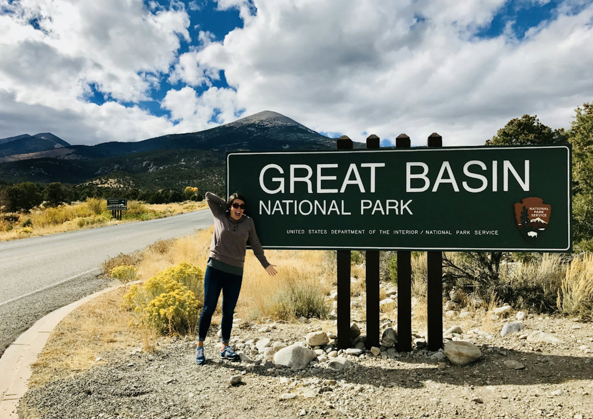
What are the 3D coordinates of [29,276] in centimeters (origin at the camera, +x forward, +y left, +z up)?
(919, 664, -166)

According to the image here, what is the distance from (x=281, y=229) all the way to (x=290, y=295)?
1.73m

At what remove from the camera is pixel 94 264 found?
10.6 m

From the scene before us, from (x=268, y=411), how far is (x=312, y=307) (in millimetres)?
2753

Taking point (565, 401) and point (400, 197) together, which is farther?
point (400, 197)

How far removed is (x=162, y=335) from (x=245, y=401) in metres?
2.19

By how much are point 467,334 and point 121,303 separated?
5103mm

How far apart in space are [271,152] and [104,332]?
330cm

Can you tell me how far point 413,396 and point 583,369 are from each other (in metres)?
1.81

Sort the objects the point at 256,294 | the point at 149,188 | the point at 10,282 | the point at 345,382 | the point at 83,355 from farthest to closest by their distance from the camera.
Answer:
the point at 149,188, the point at 10,282, the point at 256,294, the point at 83,355, the point at 345,382

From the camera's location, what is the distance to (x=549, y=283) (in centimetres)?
551

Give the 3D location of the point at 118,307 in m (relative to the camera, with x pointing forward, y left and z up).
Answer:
(6.09, 2.94, -1.61)

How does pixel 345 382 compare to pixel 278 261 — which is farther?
pixel 278 261

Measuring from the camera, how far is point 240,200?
4059 millimetres

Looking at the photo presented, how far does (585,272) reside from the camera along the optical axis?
16.8 ft

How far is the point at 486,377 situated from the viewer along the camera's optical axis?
3.56 metres

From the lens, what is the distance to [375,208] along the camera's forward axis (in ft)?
14.3

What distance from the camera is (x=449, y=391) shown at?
3301 millimetres

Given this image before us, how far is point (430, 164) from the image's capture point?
168 inches

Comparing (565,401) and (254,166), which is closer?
(565,401)

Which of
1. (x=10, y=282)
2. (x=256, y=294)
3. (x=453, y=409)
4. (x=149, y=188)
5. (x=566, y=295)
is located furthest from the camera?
(x=149, y=188)

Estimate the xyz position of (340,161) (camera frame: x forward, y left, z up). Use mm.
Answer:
(4434, -532, 573)

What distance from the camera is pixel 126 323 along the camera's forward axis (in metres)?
5.30
